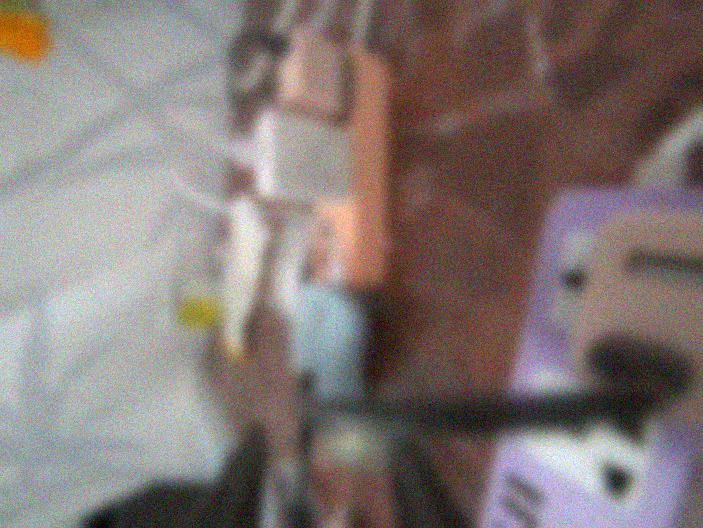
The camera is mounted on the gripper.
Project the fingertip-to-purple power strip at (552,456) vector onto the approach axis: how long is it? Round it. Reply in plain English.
Approximately 0.01 meters.

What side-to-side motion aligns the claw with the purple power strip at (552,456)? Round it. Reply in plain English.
Maybe 0.09 meters right.

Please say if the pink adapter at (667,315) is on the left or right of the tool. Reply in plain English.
The pink adapter at (667,315)? right.

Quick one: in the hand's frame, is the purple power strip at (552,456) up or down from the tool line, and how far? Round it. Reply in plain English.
0.02 meters down in the tool frame.

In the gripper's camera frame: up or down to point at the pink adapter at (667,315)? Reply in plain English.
Needs to go up.

